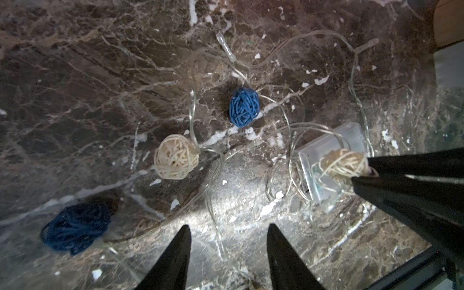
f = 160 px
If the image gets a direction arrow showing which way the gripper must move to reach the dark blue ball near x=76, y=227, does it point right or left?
left
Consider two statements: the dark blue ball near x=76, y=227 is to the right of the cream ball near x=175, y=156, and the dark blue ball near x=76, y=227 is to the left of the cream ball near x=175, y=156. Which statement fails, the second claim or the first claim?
the first claim
